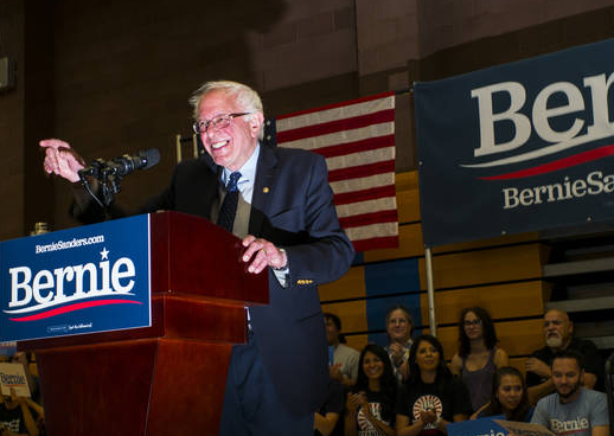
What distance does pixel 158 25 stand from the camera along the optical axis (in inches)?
343

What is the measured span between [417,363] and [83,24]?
5424 mm

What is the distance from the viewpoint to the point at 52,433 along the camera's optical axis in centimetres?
179

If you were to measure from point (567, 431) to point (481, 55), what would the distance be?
318 cm

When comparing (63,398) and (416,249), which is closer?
(63,398)

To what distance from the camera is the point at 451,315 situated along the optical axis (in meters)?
6.38

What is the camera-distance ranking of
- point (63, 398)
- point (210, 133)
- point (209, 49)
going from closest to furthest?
point (63, 398)
point (210, 133)
point (209, 49)

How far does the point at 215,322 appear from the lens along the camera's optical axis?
5.90 ft

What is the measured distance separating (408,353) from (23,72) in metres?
5.24

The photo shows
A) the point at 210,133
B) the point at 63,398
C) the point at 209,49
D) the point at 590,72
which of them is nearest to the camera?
the point at 63,398

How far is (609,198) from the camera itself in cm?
548

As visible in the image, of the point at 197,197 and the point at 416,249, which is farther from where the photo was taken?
the point at 416,249

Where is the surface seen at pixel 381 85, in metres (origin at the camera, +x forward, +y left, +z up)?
(7.21, -0.53, 0.95)

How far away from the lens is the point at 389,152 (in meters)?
6.35

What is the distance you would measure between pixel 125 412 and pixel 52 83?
8.09 meters

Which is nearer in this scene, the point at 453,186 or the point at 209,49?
the point at 453,186

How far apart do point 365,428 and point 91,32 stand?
538cm

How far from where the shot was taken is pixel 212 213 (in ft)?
7.20

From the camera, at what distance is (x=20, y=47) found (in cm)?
920

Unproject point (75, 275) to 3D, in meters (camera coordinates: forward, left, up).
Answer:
(1.74, 0.41, -0.10)

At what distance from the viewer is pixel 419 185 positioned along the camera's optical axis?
6296 mm

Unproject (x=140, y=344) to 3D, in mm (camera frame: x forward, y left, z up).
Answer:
(1692, 289, -219)

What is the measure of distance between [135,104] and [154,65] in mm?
381
